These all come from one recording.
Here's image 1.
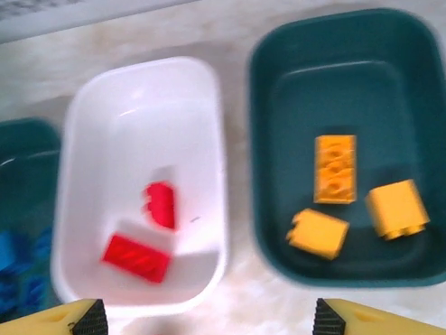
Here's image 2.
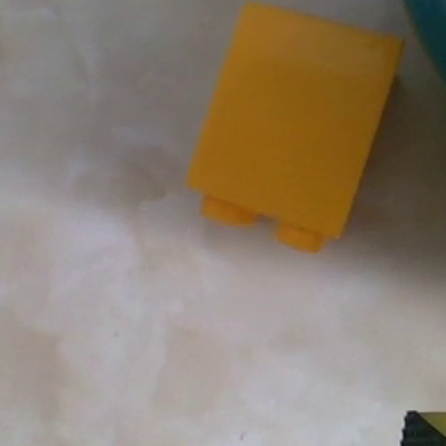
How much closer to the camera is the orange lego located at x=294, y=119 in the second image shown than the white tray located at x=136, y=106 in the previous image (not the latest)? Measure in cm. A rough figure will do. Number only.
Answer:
28
